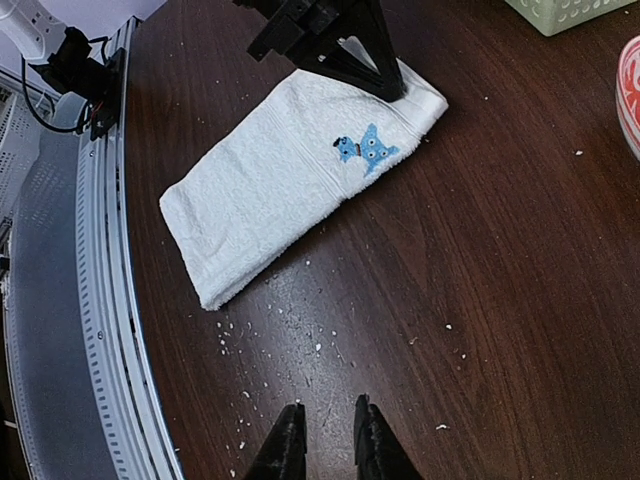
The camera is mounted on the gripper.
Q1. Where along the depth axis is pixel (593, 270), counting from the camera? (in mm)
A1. 168

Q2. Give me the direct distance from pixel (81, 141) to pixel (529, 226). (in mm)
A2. 633

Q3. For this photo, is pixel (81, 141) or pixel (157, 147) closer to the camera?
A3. pixel (157, 147)

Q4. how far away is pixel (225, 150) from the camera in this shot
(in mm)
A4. 294

